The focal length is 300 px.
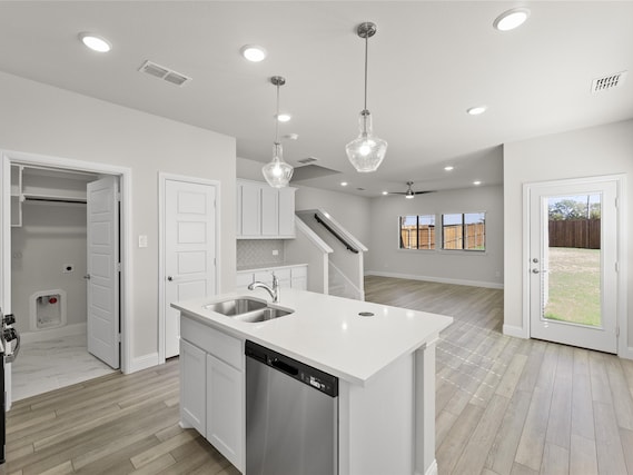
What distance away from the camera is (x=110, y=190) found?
10.3 ft

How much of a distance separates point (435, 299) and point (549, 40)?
5229mm

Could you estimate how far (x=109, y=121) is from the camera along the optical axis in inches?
115

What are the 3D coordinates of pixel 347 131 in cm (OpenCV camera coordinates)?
(39, -134, 381)

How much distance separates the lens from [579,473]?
5.98ft

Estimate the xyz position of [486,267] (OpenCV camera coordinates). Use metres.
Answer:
(4.44, 0.79, 7.97)

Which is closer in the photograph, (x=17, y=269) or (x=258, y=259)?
(x=17, y=269)

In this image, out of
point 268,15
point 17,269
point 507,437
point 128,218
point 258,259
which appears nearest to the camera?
point 268,15

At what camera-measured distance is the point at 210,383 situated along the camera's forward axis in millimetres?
1858

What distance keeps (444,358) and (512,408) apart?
99cm

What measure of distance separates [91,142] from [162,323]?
197 centimetres

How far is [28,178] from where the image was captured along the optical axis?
3683 mm

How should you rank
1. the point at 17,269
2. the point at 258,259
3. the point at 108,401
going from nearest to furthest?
the point at 108,401 → the point at 17,269 → the point at 258,259

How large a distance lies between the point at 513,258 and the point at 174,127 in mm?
4656

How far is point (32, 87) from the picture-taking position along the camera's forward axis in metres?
2.49

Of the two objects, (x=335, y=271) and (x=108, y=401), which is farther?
(x=335, y=271)

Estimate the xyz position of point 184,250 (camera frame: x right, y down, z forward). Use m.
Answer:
(-1.56, 0.16, 3.47)

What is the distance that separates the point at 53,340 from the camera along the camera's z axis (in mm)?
3863

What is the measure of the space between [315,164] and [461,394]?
4118 millimetres

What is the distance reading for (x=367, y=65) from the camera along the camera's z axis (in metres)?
2.33

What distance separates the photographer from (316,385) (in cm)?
128

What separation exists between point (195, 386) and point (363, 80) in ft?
8.83

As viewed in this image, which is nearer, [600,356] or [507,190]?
[600,356]
